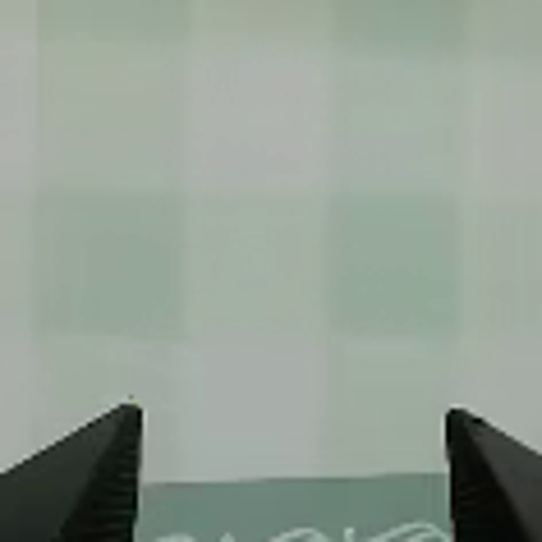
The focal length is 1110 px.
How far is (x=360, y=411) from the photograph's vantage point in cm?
30.8

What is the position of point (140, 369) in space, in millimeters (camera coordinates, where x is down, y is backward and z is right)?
(26, -294, -35)

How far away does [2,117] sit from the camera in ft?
0.931

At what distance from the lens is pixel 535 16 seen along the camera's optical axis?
0.315 meters

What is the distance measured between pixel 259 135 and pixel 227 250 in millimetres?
32

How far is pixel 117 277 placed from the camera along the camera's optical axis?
0.958ft

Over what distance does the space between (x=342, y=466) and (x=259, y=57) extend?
0.115 metres

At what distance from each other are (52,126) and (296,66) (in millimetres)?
67

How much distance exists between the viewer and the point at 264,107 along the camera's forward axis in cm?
29.9

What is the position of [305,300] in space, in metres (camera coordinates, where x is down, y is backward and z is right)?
(0.008, -0.303, 0.009)

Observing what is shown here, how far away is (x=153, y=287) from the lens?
294mm

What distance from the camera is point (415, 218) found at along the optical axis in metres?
0.310

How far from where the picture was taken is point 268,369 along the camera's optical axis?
0.302 m

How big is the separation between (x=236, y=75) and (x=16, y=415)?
107 mm

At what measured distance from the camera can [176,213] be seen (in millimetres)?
295

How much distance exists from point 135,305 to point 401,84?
9.6 centimetres

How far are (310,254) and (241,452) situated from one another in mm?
57

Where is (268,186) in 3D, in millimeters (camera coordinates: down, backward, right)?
(-23, -300, -1)
